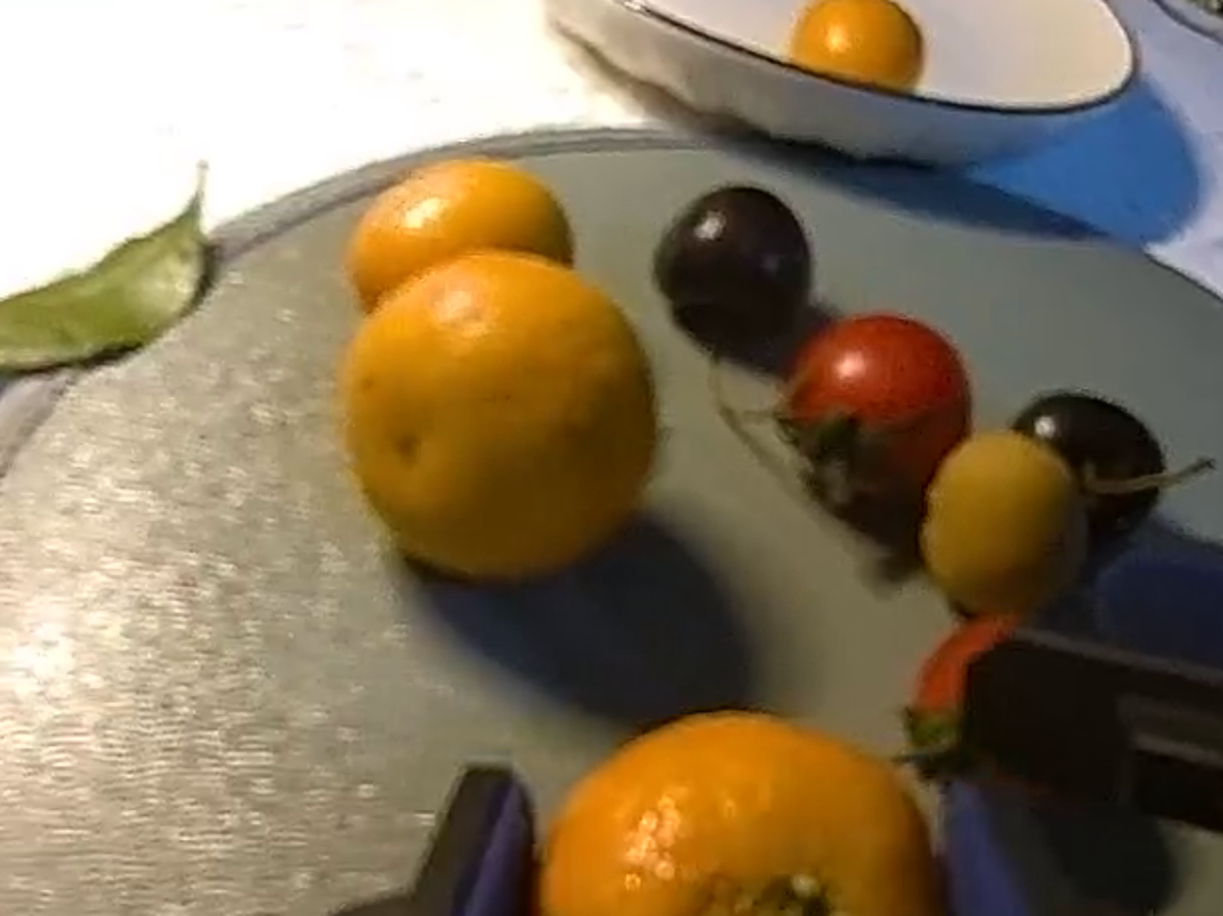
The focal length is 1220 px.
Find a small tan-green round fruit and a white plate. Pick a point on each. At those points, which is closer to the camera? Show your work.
Small tan-green round fruit: pixel (998, 541), depth ≈ 17.8 cm
White plate: pixel (1020, 38), depth ≈ 34.6 cm
Compare the depths: 17.8 < 34.6
Closer to the camera: small tan-green round fruit
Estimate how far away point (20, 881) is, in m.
0.12
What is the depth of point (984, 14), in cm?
35.5
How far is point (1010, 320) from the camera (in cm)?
25.1
